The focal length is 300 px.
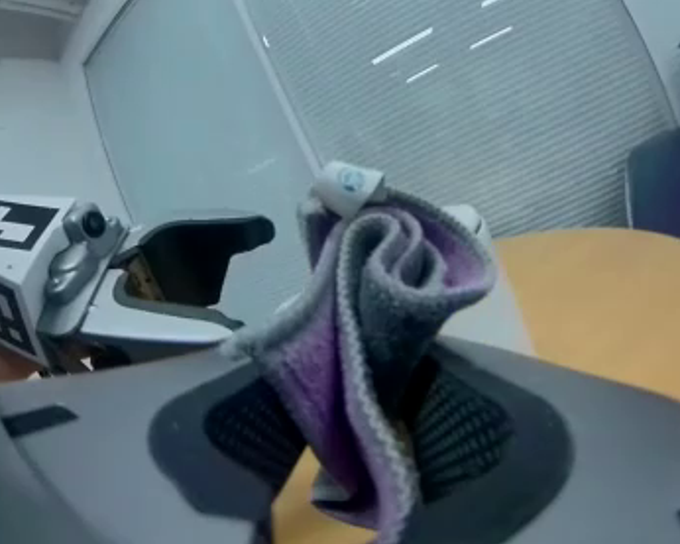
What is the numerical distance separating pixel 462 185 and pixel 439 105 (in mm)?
245

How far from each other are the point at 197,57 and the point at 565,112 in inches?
50.80

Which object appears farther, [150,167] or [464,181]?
[150,167]

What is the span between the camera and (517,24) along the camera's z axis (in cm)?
53.1

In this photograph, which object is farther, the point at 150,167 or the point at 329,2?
the point at 150,167

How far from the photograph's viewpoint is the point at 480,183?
76.6 centimetres

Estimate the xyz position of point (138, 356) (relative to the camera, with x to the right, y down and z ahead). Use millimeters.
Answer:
(-102, 48, 144)

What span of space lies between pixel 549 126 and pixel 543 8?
34.7 centimetres

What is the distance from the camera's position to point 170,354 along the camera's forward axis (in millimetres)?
138

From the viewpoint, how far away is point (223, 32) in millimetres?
813

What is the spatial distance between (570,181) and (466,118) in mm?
359

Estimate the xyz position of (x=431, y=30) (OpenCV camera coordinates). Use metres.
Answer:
(0.252, -0.661, 0.618)

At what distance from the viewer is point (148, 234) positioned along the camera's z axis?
0.645 ft

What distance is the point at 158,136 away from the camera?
109.7 centimetres

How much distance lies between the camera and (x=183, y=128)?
1032mm

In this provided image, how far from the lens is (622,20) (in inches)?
16.18

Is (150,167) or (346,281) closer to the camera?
(346,281)
